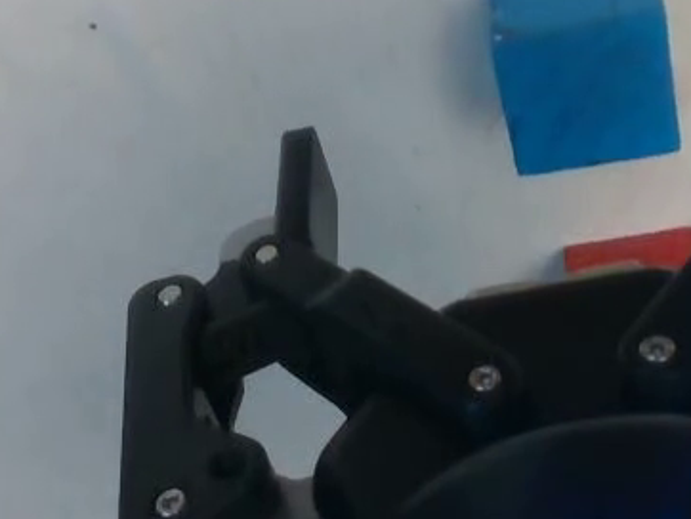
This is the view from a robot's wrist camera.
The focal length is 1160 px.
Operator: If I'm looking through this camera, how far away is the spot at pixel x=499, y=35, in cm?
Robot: approximately 32.5 centimetres
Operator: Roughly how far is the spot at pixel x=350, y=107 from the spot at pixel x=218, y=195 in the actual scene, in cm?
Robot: approximately 6.4 centimetres
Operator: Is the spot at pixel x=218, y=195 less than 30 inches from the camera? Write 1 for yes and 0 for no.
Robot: 1
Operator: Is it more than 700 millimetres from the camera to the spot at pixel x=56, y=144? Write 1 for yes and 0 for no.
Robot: 0
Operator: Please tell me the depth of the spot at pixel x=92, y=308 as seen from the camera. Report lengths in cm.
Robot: approximately 47.6 centimetres
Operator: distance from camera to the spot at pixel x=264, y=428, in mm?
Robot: approximately 512 millimetres
